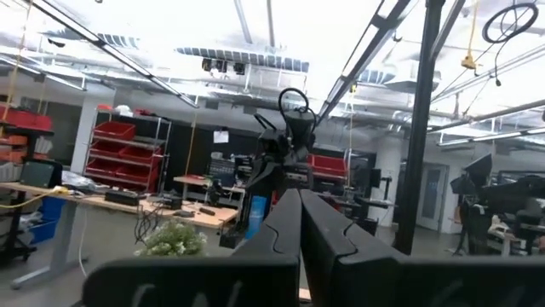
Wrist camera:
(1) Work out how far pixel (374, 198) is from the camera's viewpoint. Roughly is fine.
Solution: About 4.2 m from the camera.
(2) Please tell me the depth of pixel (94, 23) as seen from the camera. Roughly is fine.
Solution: About 3.8 m from the camera.
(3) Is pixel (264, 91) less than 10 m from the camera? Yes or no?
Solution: Yes
